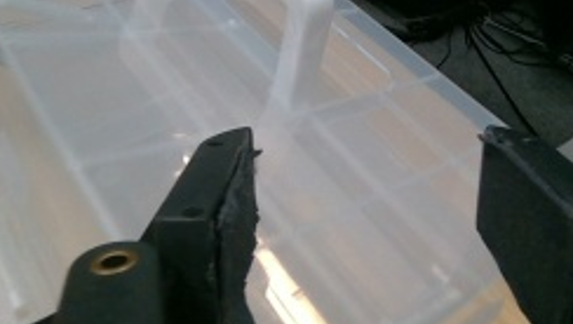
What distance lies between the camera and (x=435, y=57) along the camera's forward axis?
5.394 ft

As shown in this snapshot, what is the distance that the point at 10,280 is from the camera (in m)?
0.242

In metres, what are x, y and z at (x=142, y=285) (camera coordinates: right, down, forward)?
(-0.017, 0.015, 0.065)

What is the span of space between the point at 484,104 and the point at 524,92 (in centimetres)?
17.1

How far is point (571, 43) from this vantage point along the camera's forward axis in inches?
67.50

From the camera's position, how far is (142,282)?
0.065 m

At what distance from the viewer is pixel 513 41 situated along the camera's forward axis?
5.781 feet

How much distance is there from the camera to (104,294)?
63 millimetres

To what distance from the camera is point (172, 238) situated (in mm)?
73

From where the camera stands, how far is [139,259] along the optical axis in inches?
2.72

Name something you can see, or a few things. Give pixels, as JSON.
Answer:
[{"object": "lid", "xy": [64, 71]}]

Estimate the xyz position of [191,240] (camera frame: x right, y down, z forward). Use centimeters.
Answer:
(-1.3, 1.1, 7.3)
